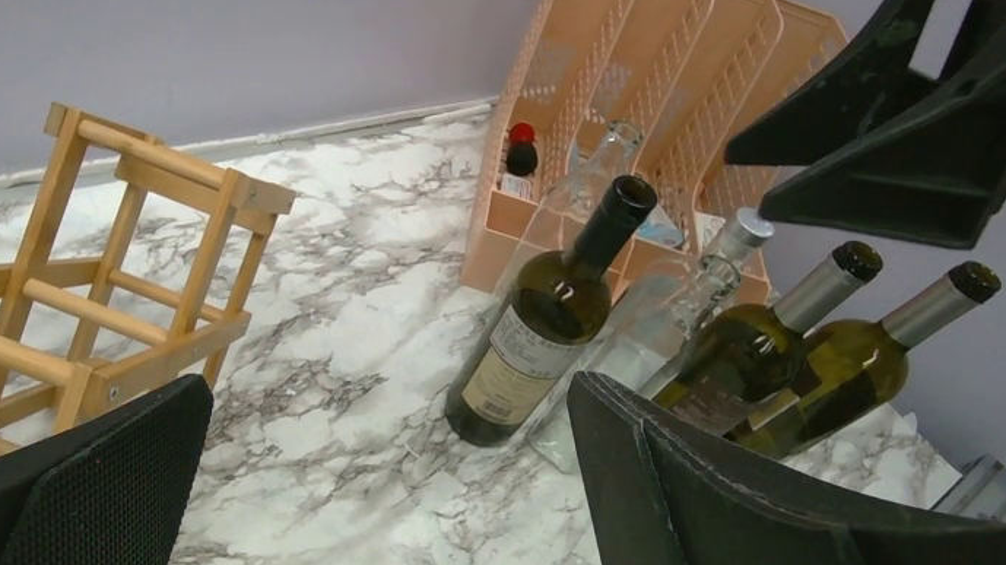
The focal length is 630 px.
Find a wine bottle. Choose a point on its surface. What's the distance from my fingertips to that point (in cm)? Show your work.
Where the fingertips would meet: pixel (388, 387), depth ≈ 14.9 cm
Wine bottle: pixel (733, 365), depth ≈ 47.9 cm
Ahead = object depth − fingertip depth = 47.9 − 14.9 = 33.0 cm
Right of the fingertips ≈ 24.7 cm
Down from the fingertips ≈ 2.6 cm
Distance = √(ahead² + right² + down²) = √(33.0² + 24.7² + 2.6²) = 41.3 cm
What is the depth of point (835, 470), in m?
0.67
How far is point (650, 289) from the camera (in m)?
0.57
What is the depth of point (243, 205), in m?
0.38
